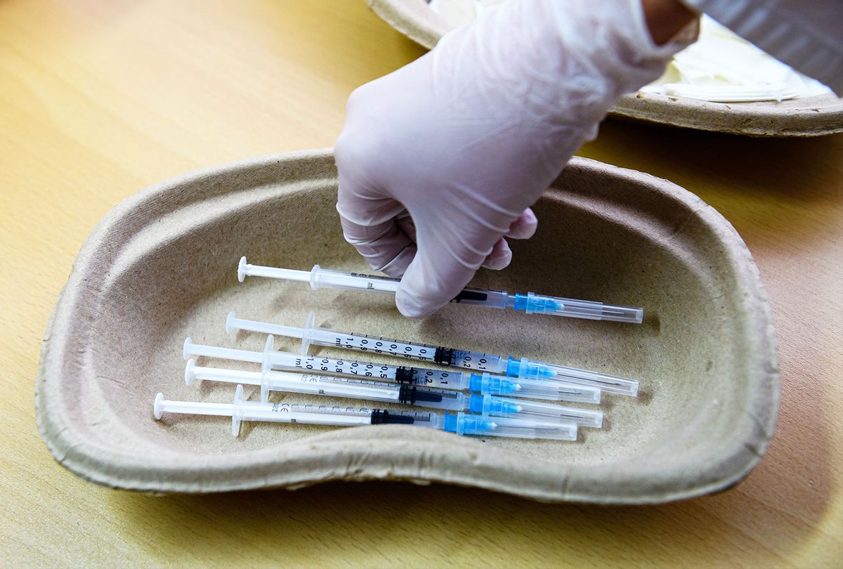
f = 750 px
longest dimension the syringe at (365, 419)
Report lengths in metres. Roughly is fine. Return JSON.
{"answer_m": 0.15}
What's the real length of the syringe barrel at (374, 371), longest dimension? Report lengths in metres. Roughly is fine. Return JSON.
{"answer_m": 0.07}
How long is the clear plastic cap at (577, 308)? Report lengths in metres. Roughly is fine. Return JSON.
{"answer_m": 0.05}
